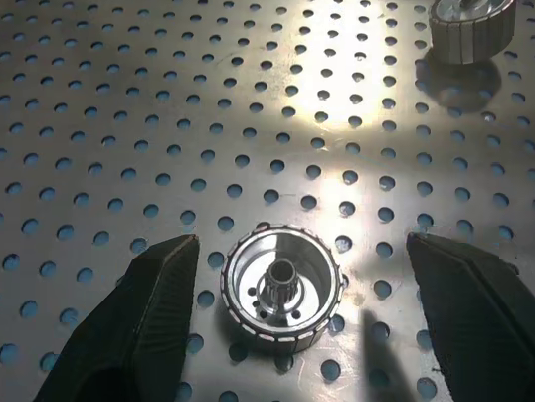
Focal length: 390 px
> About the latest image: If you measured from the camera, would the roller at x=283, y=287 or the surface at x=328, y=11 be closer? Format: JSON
{"estimate": "roller at x=283, y=287"}
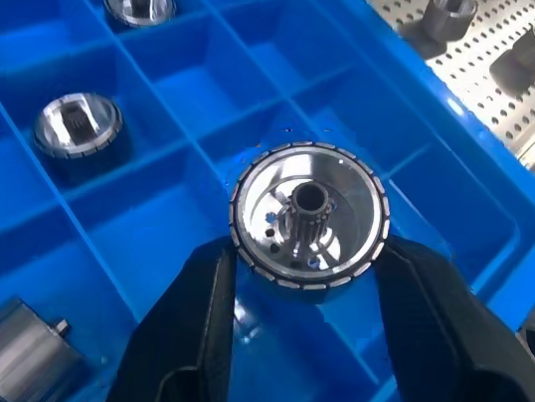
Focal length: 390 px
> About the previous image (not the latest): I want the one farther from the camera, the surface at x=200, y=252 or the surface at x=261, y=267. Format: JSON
{"estimate": "surface at x=200, y=252"}
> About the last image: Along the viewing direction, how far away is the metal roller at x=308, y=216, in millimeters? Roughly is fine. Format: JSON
{"estimate_mm": 90}
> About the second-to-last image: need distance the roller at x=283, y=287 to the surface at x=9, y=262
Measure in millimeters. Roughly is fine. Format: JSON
{"estimate_mm": 102}
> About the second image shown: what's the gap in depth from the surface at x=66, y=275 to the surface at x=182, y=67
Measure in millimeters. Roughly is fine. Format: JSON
{"estimate_mm": 61}
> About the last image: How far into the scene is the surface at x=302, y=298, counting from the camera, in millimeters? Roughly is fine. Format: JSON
{"estimate_mm": 98}
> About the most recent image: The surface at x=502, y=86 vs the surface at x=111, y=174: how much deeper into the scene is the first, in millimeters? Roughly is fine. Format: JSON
{"estimate_mm": 193}
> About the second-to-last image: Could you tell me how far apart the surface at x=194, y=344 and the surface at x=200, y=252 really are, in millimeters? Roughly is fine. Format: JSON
{"estimate_mm": 32}
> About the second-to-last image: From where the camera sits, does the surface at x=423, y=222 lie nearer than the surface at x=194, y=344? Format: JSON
{"estimate": false}
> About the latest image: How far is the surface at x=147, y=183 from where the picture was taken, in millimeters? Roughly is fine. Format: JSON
{"estimate_mm": 161}
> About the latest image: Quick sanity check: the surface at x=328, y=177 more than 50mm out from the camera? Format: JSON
{"estimate": true}
